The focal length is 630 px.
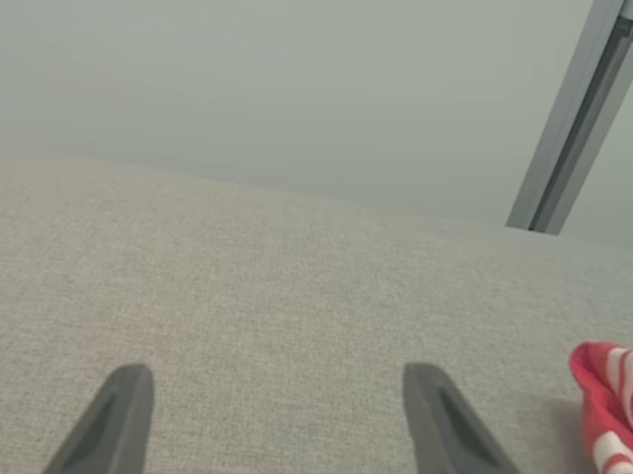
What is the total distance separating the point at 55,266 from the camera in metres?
0.290

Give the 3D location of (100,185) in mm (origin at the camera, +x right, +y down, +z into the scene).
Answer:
(-135, -31, 398)

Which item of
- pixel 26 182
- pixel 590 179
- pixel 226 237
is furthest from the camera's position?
pixel 590 179

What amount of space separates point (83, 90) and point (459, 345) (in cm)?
55.5

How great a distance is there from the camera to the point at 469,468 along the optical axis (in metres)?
0.077

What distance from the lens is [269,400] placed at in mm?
230

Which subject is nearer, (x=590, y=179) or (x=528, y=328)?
(x=528, y=328)

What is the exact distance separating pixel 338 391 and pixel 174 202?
193 mm

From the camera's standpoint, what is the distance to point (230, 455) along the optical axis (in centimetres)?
20.4

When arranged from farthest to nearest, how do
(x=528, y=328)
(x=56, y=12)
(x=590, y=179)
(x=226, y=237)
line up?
(x=590, y=179), (x=56, y=12), (x=226, y=237), (x=528, y=328)

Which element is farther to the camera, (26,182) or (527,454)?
(26,182)

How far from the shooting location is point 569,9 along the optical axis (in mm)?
661

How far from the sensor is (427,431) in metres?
0.089

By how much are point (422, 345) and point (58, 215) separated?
0.684 feet

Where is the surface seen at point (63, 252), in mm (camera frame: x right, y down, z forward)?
(-124, 8, 305)

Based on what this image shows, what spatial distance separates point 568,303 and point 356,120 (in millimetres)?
406

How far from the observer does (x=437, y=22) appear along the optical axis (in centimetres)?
66.5

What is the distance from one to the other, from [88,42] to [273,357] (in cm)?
53.3

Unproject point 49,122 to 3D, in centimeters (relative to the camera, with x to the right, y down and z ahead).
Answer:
(-29.5, -12.5, 70.7)

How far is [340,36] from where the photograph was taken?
67.0 cm

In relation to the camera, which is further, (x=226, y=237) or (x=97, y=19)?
(x=97, y=19)

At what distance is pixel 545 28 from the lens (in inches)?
26.32

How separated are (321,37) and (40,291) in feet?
1.553
